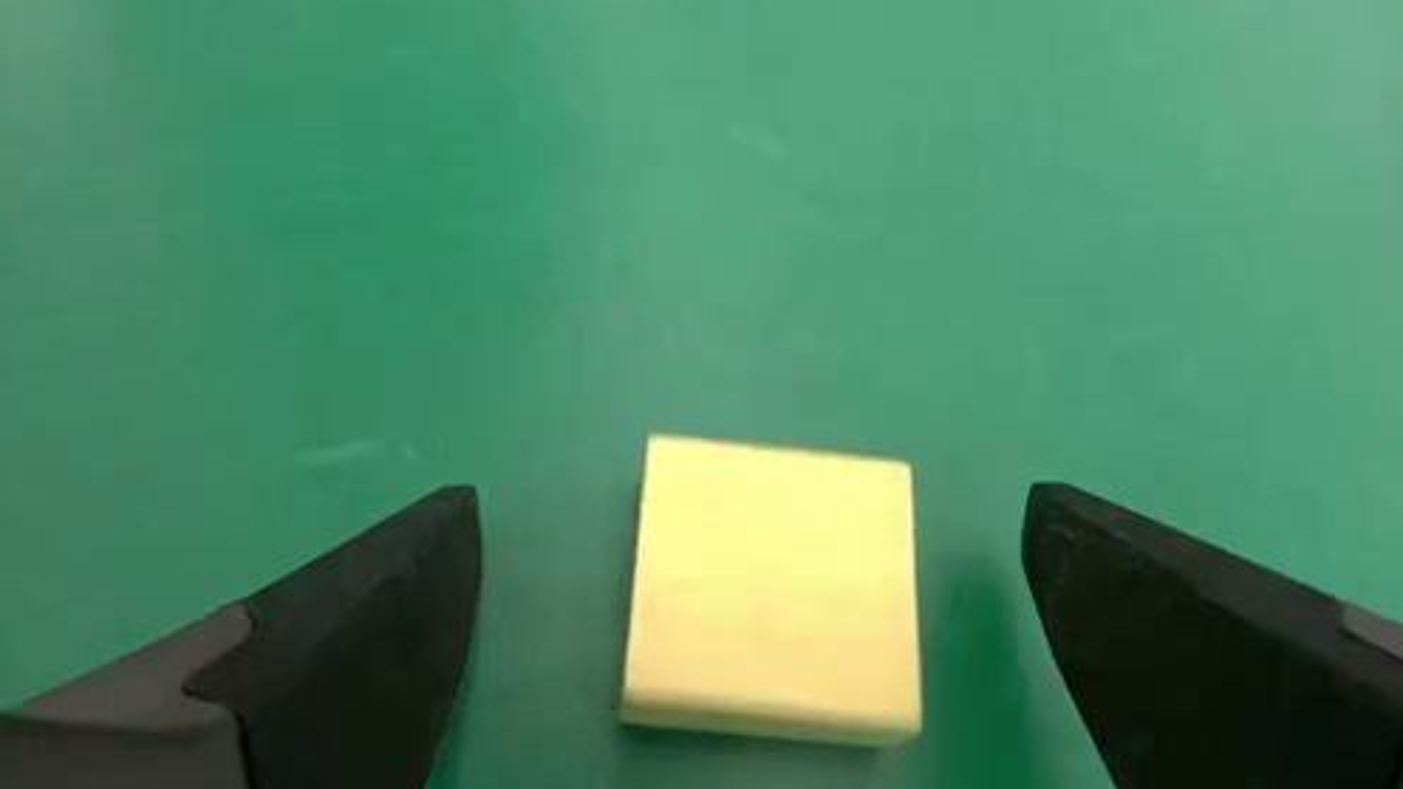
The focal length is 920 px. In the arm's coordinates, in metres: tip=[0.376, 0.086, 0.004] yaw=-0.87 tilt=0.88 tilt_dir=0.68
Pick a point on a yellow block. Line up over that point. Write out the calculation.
Yellow block: at (770, 583)
Where the gripper would land: (752, 520)
Gap right in the image ~ 0.000 m
Gap up in the image ~ -0.011 m
Image right, in the arm's axes = (cos(yaw), sin(yaw)) = (cos(-0.87), sin(-0.87)) = (0.645, -0.764)
Image up, in the arm's axes = (-sin(yaw), cos(yaw)) = (0.764, 0.645)
Move = gap right * image right + gap up * image up = 0.000 * (0.645, -0.764) + (-0.011) * (0.764, 0.645) = (-0.008, -0.007) m
New position = tip + move = (0.376, 0.086) + (-0.008, -0.007) = (0.368, 0.079) m
Length of the move = sqrt((-0.008)**2 + (-0.007)**2) = 0.011 m
Already lined up (within 0.02 m)? 0.011 < 0.02, so yes
